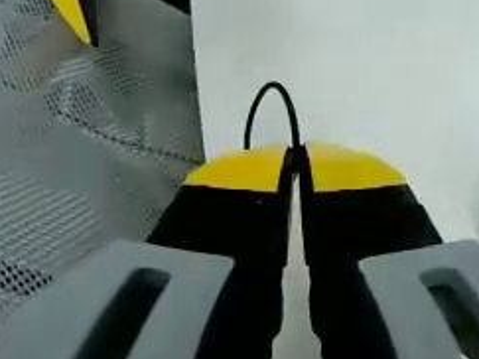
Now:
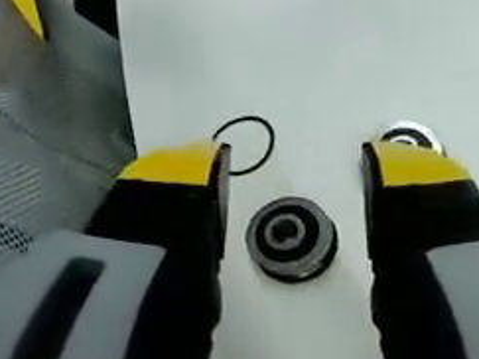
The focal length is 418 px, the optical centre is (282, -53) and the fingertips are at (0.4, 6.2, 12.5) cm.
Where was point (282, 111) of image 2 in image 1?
[376, 88]
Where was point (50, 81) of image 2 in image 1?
[105, 73]
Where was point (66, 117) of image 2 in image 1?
[126, 109]
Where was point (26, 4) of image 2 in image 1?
[67, 4]
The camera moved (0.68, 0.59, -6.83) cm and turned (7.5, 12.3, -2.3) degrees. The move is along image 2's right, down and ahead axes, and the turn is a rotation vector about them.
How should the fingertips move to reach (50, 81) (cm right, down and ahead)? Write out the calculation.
In image 1: (105, 73)
Lens distortion: too large to triangulate
Depth ≈ 26.8 cm
Right of the camera ≈ -17.5 cm
Down from the camera ≈ 10.1 cm
From the fingertips = (right, down, depth) − fingertips = (-17.5, 10.1, 26.8) − (0.4, 6.2, 12.5) = (-17.9, 3.9, 14.3) cm
If I closed now, would that point be between the fingertips? no
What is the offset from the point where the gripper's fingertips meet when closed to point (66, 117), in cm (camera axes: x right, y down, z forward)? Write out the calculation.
In image 1: (126, 109)
Lens distortion: too large to triangulate
Depth ≈ 25.5 cm
Right of the camera ≈ -15.7 cm
Down from the camera ≈ 12.3 cm
From the fingertips = (right, down, depth) − fingertips = (-15.7, 12.3, 25.5) − (0.4, 6.2, 12.5) = (-16.1, 6.1, 13.0) cm
If I closed now, would that point be between the fingertips? no
